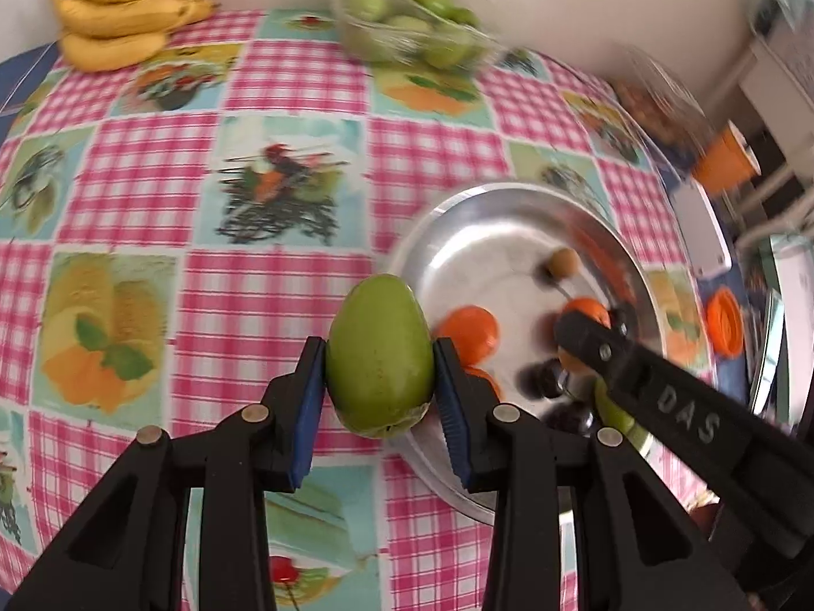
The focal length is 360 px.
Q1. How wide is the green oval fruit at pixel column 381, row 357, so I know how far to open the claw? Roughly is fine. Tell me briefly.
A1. Roughly 3 cm.

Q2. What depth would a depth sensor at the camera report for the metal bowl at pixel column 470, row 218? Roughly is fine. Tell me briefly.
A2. Somewhere near 24 cm.

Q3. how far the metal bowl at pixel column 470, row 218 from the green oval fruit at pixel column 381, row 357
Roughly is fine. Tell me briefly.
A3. Roughly 16 cm in a straight line.

